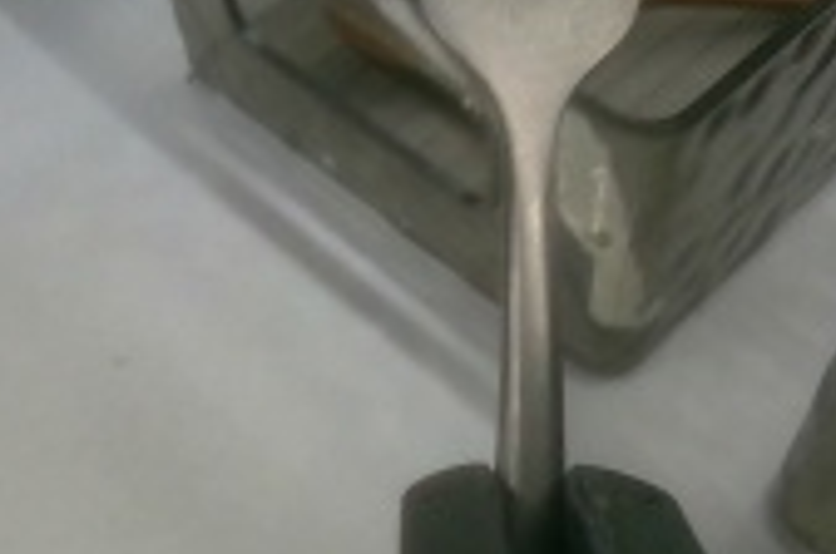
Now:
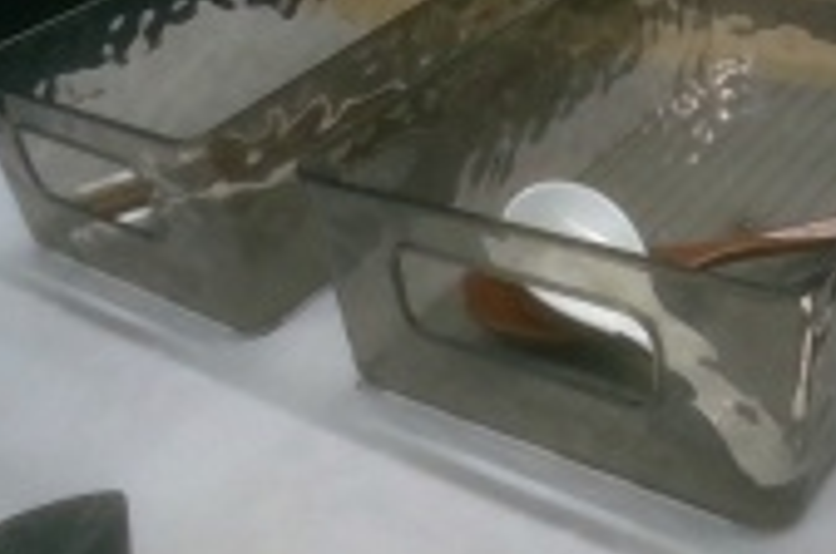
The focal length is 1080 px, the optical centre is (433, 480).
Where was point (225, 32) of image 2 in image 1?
out of view
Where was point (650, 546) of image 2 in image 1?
[462, 364]
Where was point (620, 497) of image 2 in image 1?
[447, 294]
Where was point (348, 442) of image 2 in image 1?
[160, 154]
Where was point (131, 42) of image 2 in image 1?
out of view
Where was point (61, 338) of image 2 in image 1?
out of view
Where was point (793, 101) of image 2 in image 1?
out of view
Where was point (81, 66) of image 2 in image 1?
out of view
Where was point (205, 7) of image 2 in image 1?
out of view
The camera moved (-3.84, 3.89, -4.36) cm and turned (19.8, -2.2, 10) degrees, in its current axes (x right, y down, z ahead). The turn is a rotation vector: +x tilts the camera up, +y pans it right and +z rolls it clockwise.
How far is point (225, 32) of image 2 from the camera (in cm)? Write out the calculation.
Same point in image 1: out of view, so can't triangulate
Depth ~ 50.1 cm
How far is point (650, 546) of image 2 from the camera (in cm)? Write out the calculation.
Same point in image 1: (462, 364)
Lens distortion: small
Corrected for the turn = (462, 364) rotated by (-19.8, 2.2, -10) degrees = (517, 734)
Shift in y = 734 - 546 = 188 px
Pixels from centre = 734 - 480 = 254 px
Depth = (focal length * move down - pixels from centre * move ahead) / shift = (1080 * 3.89 - 254 * (-4.36)) / 188 = (4201.2 - (-1107.44)) / 188 = 5308.64 / 188 = 28.2 cm
